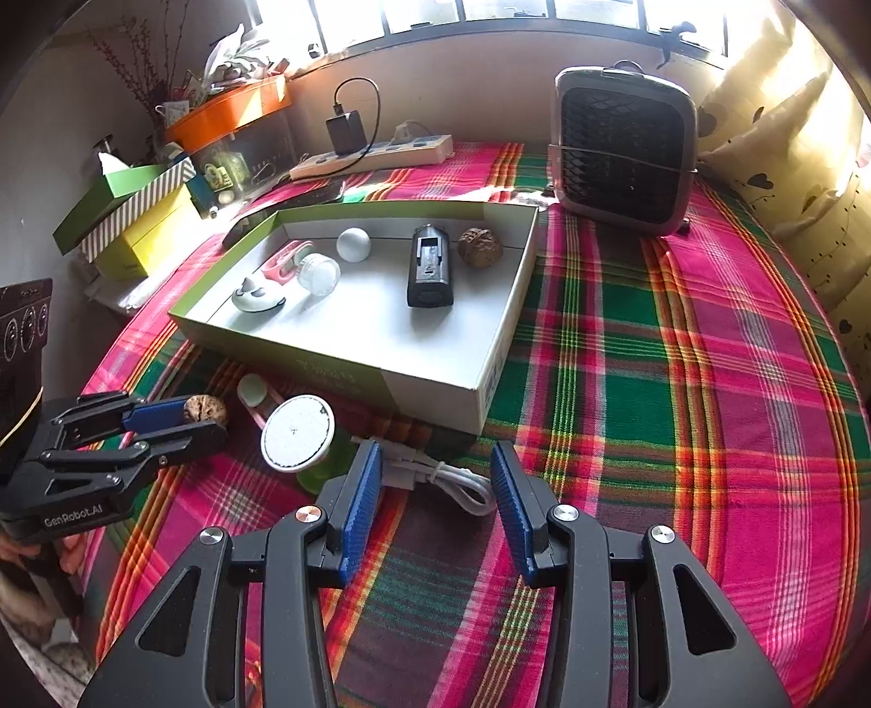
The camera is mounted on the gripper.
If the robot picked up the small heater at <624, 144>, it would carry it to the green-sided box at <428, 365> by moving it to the left in the frame.
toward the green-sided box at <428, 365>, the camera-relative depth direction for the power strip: closer
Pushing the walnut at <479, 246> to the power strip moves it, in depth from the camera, farther
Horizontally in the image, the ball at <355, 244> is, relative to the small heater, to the left.
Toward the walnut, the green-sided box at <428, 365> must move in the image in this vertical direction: up.
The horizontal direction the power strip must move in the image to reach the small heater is right.
